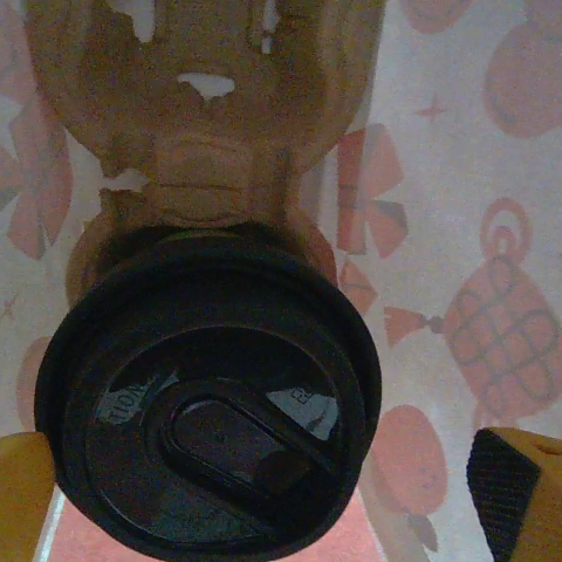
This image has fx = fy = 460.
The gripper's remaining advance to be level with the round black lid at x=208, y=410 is 0.5 centimetres.
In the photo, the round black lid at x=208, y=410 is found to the left of the gripper.
